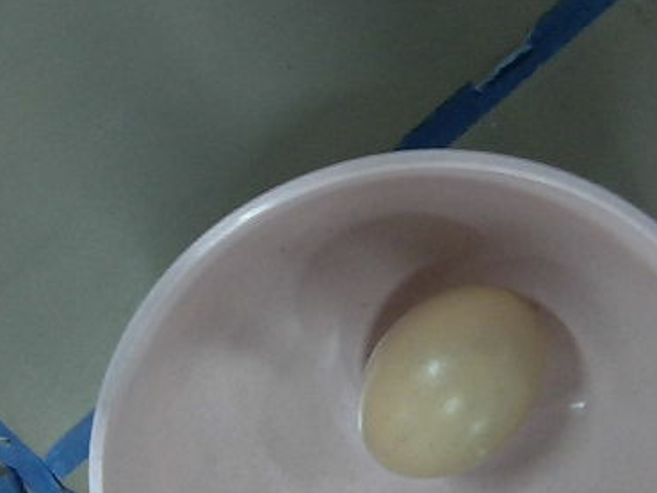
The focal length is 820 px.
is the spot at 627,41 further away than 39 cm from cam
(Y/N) N.
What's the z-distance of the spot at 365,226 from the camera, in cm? The camera sees the spot at 365,226 at a depth of 20.8 cm.
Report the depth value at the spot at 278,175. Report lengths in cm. The depth of the spot at 278,175 is 23.2 cm.
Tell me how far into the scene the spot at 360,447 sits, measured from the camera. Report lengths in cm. From the viewpoint of this photo, the spot at 360,447 is 23.9 cm away.
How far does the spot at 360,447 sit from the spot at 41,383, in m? Taking depth into account, the spot at 41,383 and the spot at 360,447 are 0.095 m apart.
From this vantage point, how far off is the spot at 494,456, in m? The depth of the spot at 494,456 is 0.237 m.
